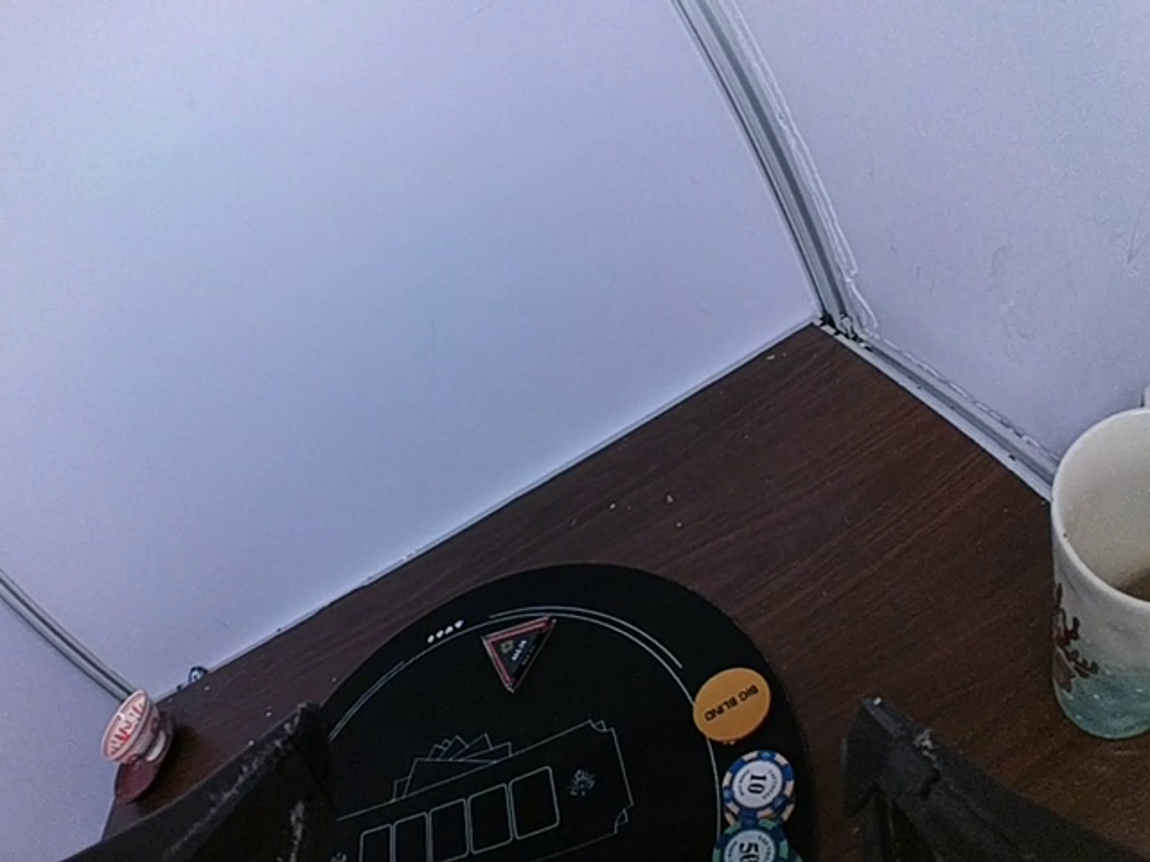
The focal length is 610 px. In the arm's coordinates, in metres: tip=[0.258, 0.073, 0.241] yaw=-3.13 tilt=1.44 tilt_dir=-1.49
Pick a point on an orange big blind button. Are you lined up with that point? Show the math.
Orange big blind button: pixel (732, 701)
Going straight down, the gripper lands: below the image
Offset right in the image: about -0.036 m
Offset up in the image: about 0.144 m
Image right, in the arm's axes = (cos(yaw), sin(yaw)) = (cos(-3.13), sin(-3.13)) = (-1.000, -0.012)
Image up, in the arm's axes = (-sin(yaw), cos(yaw)) = (0.012, -1.000)
Move = offset right * image right + offset up * image up = -0.036 * (-1.000, -0.012) + 0.144 * (0.012, -1.000) = (0.038, -0.144) m
Target = tip + move = (0.258, 0.073) + (0.038, -0.144) = (0.296, -0.071) m
Length of the move = sqrt(0.038^2 + (-0.144)^2) = 0.149 m
Lined up (within 0.02 m)? 0.149 >= 0.02, so no
